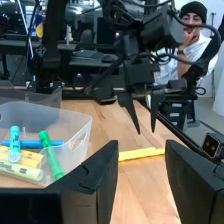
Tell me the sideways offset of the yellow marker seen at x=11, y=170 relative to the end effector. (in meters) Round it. left: 0.20 m
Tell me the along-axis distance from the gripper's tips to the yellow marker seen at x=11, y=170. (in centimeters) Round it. around 19 cm
